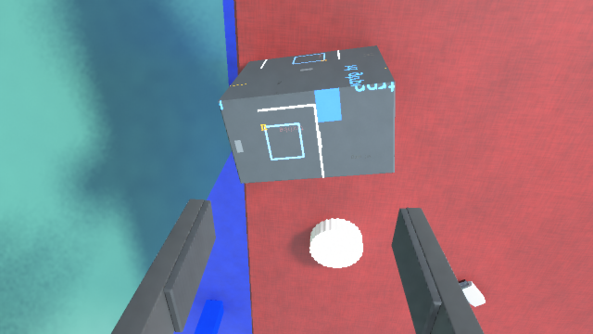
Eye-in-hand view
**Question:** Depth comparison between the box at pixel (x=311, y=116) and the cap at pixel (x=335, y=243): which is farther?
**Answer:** The cap is the farther one.

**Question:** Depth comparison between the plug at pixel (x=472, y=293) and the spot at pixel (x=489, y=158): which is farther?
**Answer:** The plug at pixel (x=472, y=293) is the farther one.

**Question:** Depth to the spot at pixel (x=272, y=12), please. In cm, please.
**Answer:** Roughly 21.5 centimeters from the viewpoint.

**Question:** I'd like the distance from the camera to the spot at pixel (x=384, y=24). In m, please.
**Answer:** 0.213 meters.

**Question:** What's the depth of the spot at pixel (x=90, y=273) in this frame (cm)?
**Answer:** The depth is 49.5 centimeters.

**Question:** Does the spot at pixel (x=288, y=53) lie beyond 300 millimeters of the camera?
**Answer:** No

